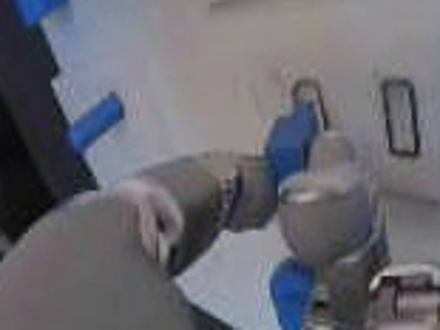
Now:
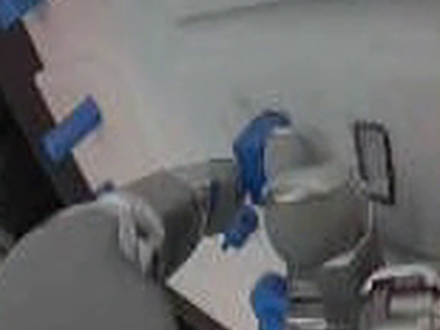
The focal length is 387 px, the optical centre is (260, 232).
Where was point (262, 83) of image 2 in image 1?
[290, 58]
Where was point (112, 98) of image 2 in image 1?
[134, 91]
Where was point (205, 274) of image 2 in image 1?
[222, 271]
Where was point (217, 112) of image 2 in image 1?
[246, 91]
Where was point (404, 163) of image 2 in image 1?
[429, 113]
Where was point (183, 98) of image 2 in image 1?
[211, 82]
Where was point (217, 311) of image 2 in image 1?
[229, 313]
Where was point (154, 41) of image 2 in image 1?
[185, 29]
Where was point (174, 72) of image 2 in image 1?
[204, 57]
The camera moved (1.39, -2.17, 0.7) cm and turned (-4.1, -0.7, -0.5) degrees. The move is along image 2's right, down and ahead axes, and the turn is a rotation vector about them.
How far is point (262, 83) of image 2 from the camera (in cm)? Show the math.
Match in image 1: (290, 58)
Lens distortion: too large to triangulate
Depth by eye ~ 12.7 cm
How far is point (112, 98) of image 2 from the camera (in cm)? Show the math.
Match in image 1: (134, 91)
Lens distortion: too large to triangulate
Depth by eye ~ 21.3 cm
